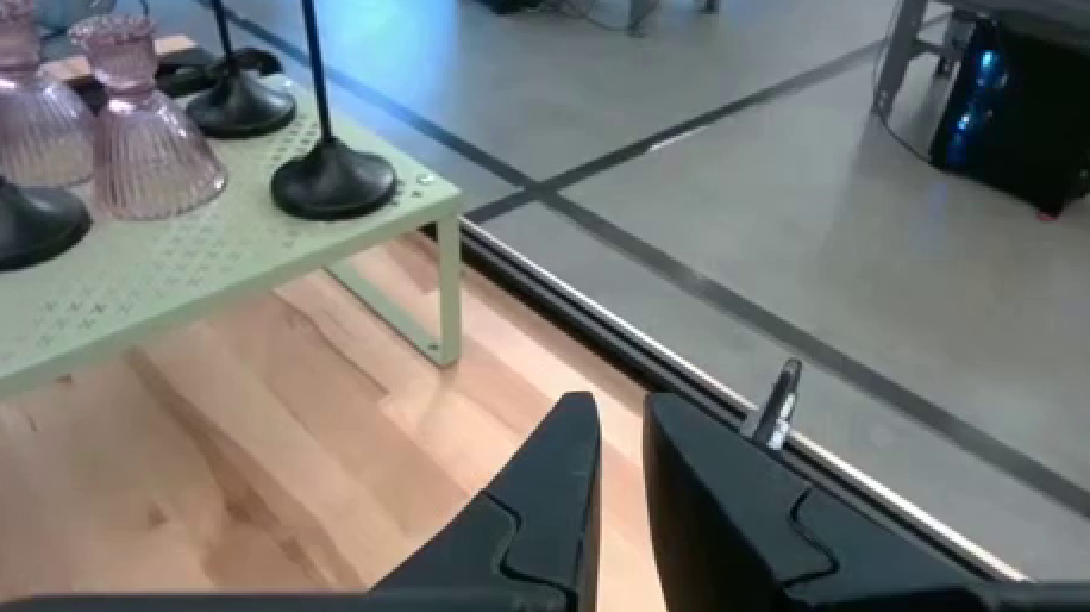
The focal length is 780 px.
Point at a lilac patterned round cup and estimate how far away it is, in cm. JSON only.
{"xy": [163, 175], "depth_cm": 40.0}
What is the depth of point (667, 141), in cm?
264.7
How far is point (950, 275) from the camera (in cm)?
211.8
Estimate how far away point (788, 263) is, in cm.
211.6
